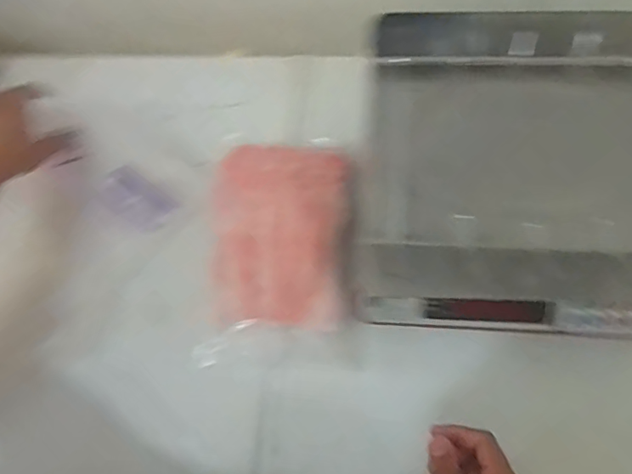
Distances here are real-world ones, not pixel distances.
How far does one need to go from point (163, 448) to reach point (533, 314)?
1.391 feet

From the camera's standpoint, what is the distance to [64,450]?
0.541m

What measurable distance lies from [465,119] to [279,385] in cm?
36.4

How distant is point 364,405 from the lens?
1.737 feet

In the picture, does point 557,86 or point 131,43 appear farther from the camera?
point 131,43

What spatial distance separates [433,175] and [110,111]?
18.60 inches

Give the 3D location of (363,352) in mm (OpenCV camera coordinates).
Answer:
(53, 128, 540)

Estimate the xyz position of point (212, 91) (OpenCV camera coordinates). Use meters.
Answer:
(-0.156, -0.220, 0.752)

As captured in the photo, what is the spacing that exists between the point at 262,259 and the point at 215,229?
7.8 centimetres

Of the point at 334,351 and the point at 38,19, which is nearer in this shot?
the point at 334,351

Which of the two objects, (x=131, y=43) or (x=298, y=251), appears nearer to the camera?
(x=298, y=251)

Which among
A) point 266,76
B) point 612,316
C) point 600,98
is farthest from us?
point 266,76

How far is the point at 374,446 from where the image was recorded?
51.7 centimetres

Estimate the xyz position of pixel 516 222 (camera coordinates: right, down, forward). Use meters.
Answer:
(0.211, -0.015, 0.513)

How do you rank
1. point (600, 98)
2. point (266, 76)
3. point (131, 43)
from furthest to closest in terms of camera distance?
point (131, 43) > point (266, 76) > point (600, 98)

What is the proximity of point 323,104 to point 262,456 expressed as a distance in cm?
48.0

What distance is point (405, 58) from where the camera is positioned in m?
0.605

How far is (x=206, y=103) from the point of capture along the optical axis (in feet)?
2.444

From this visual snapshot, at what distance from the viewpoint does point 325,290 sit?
1.825ft

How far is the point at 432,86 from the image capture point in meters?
0.587

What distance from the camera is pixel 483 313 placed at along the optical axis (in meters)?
0.524

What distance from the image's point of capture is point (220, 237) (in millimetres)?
605

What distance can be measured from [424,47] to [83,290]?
1.665ft
